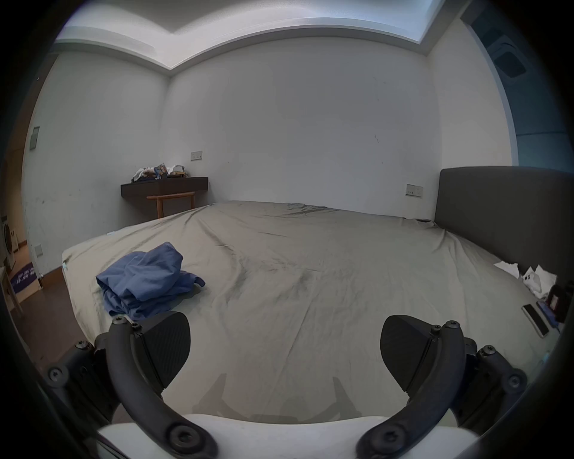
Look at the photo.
**Give me the range from the camera to point (247, 159). Roughly is fine.**
1.5 m

**How far is point (309, 221) from me, looking through this camera? Roughly is fine.**
0.9 m

**Please compare point (369, 95) and point (202, 197) and say which is nearer to the camera.**
Point (369, 95)

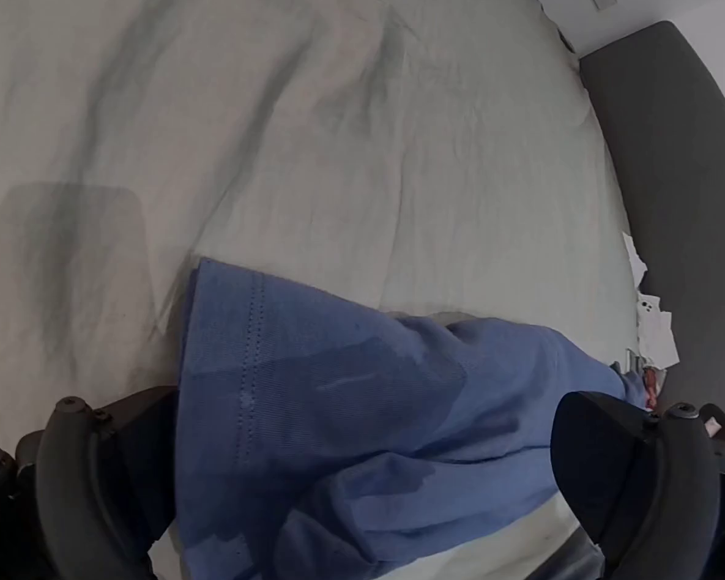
**How far is point (662, 375) from me, looking through this camera? Roughly is fine.**
0.7 m

**Please compare point (587, 424) and point (466, 114) and say which is nearer to the camera.**
Point (587, 424)

